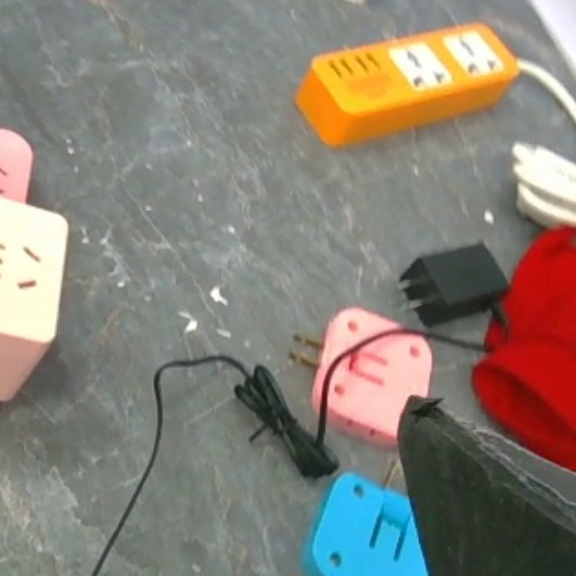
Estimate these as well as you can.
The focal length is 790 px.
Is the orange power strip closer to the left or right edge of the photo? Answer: Right.
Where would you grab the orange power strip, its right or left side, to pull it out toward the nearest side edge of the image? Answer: Right.
